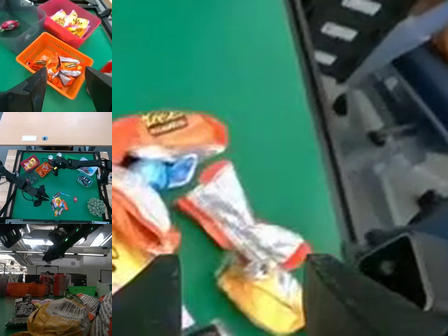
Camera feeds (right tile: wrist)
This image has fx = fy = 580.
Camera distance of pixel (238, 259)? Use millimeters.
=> 290
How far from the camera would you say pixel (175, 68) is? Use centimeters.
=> 36.7
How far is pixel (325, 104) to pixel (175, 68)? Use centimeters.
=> 11.6
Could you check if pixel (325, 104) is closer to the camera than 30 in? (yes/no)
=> Yes
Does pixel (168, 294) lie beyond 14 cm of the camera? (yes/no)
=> No
